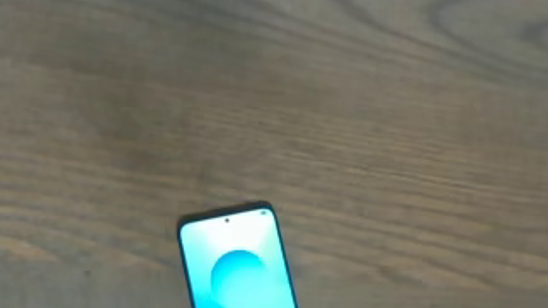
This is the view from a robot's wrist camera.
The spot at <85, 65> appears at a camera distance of 41.8 cm.
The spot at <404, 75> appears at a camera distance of 49.3 cm.
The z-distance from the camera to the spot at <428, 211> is 46.2 cm.
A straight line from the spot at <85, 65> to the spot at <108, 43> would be 2.5 cm long.
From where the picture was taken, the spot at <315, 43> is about 47.8 cm away.
